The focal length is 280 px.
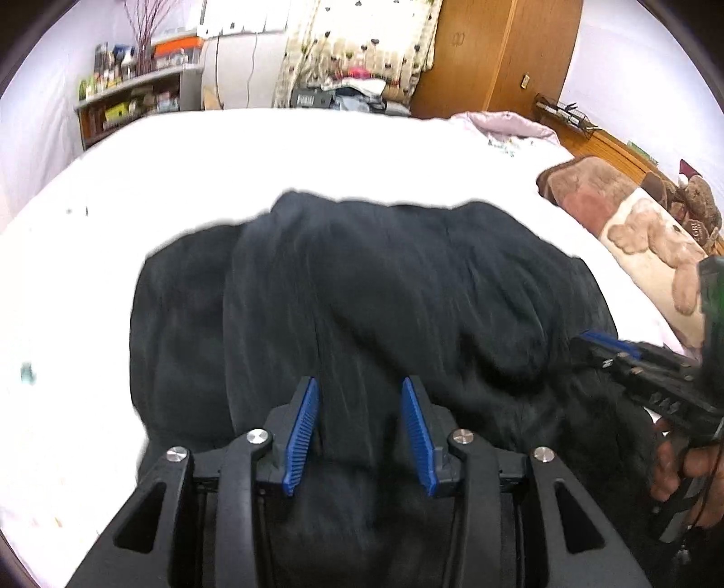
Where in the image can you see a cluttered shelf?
(131, 103)

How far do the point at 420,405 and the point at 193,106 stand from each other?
1.752 meters

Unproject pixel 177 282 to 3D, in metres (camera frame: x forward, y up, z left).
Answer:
(0.156, 0.019, 0.119)

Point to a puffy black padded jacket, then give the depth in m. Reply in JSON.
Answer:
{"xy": [383, 288], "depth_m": 0.154}

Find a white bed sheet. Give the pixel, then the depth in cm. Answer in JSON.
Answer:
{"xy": [281, 154], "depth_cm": 44.5}

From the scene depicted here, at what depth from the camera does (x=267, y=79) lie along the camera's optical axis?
1.201 m

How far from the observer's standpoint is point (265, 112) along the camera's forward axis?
72.3 cm

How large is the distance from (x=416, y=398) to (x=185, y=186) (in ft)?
1.364

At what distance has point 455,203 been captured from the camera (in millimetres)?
432

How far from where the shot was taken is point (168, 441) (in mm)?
110

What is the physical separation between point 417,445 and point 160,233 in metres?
0.323

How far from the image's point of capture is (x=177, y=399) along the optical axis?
4.90 inches

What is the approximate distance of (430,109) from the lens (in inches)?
53.72

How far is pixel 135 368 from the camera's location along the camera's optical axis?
0.126 metres

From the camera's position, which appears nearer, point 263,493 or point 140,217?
point 263,493

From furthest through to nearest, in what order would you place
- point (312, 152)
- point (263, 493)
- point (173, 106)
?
point (173, 106), point (312, 152), point (263, 493)

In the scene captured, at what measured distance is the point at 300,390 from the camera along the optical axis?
103 mm

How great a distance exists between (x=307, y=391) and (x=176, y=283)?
0.123m

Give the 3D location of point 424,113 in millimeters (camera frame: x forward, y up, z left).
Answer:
(1422, 1272, -431)

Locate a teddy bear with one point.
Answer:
(633, 221)

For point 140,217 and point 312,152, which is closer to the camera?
point 140,217
